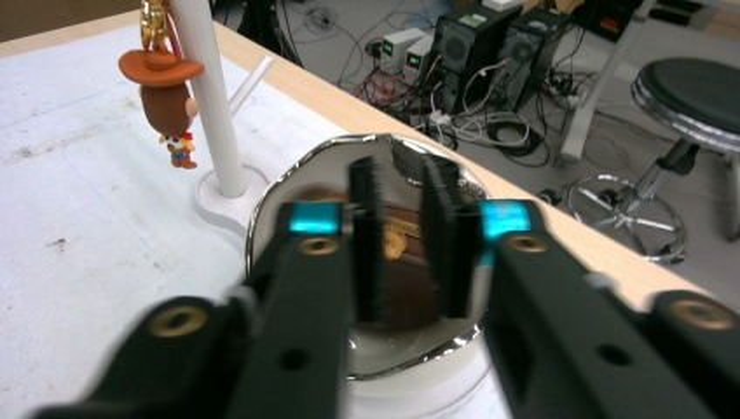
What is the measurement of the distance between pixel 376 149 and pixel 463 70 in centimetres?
137.2

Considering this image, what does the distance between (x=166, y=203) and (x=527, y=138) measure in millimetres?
1471

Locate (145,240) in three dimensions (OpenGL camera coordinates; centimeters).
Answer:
(-16.4, -2.3, -27.6)

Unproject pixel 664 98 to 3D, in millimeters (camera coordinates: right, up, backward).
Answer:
(565, 212, -722)

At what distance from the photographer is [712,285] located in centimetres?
113.0

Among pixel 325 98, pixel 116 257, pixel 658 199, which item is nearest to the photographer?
pixel 116 257

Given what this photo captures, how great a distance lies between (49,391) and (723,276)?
5.187 ft

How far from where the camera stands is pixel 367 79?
1.718m

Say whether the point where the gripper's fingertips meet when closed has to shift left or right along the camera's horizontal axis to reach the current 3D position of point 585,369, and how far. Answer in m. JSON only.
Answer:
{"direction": "right", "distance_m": 0.018}

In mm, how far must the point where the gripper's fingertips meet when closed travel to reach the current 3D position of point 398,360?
71

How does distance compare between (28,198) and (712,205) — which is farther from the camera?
(712,205)

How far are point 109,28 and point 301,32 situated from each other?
1.658 meters

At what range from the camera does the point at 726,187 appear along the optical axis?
4.728ft

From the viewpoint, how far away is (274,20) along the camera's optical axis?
1.325 metres

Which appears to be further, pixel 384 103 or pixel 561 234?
pixel 384 103

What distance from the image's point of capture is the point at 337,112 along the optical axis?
1.406 feet

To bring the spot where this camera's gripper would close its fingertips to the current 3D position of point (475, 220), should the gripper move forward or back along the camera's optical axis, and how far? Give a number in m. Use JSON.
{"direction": "back", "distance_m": 0.025}

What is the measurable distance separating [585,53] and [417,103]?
1.282 m

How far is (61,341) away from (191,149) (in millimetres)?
137

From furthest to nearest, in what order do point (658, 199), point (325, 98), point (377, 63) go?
point (377, 63), point (658, 199), point (325, 98)

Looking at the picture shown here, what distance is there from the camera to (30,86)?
1.283 feet

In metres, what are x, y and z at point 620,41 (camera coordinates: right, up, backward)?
(0.913, 0.611, -1.370)

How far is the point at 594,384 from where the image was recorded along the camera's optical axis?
0.044 m

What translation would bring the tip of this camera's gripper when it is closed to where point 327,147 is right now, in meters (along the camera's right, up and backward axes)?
(-0.032, 0.040, -0.098)

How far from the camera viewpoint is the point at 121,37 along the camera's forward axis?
0.478 m

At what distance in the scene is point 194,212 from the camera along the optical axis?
0.297m

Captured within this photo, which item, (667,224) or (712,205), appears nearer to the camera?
(667,224)
